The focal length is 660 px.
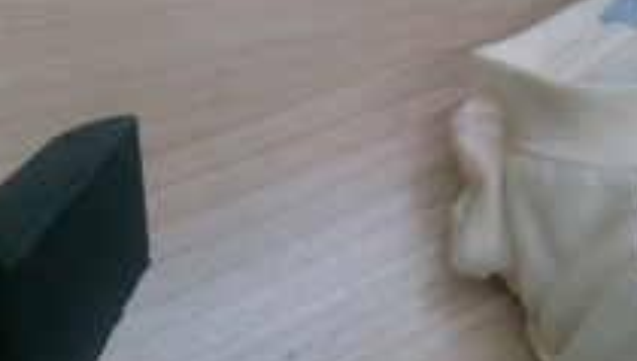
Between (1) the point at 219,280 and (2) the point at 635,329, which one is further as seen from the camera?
(1) the point at 219,280

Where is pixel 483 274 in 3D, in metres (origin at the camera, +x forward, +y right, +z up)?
(0.177, 0.044, -0.025)

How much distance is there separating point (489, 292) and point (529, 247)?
3.0cm

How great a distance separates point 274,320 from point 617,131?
96 millimetres

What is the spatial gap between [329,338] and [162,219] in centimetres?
5.4

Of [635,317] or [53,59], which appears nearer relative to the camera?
[635,317]

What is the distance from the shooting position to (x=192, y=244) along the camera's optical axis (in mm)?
178

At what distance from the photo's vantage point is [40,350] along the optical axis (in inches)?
2.78

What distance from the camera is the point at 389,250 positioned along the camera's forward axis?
0.19 m

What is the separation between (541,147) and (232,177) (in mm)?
85

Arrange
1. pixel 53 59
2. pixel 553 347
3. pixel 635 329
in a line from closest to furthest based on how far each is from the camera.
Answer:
pixel 635 329 < pixel 553 347 < pixel 53 59

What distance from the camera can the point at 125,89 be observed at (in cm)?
19.6

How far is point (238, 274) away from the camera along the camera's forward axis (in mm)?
176

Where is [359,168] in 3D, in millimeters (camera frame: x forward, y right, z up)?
(201, 12, 4)

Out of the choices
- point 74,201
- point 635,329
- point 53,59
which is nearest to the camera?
point 74,201

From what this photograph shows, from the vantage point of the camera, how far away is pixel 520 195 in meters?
0.17

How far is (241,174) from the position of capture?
0.19m

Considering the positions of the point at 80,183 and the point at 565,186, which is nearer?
the point at 80,183

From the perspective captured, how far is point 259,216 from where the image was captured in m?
0.19

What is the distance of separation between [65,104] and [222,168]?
1.93 inches

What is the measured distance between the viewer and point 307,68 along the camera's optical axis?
215 millimetres

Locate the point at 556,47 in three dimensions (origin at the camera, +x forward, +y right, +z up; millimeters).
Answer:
(204, 75, 42)

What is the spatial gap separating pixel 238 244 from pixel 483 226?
0.07m
